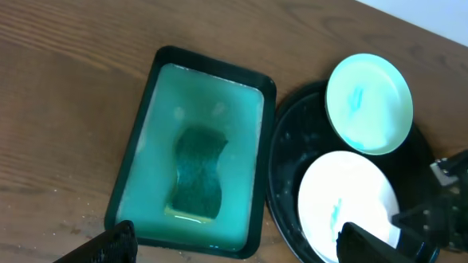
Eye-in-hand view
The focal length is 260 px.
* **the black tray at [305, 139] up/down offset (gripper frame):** Down: 0.111 m
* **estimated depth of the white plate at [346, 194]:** 0.423 m
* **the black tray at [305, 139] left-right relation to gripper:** Right
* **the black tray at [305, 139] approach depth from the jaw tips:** 0.322 m
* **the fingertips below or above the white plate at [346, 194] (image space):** Below
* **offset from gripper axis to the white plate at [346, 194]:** Right: 0.178 m and down: 0.189 m
